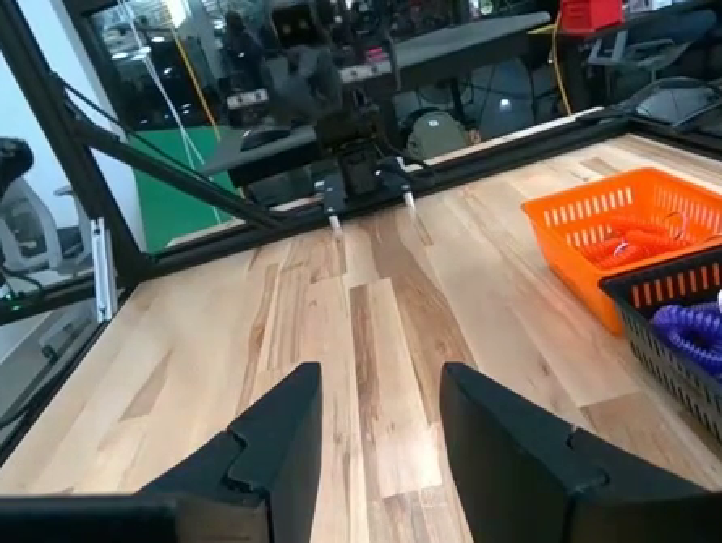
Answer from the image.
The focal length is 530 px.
[request] Which way, and how far, should the hand shift sideways to be centered on the orange basket located at (645, 193) in mm?
[reply] Right by 244 millimetres.
[request] What advance is still needed to bring the fingertips level with the orange basket located at (645, 193) in mm?
[reply] ~341 millimetres.
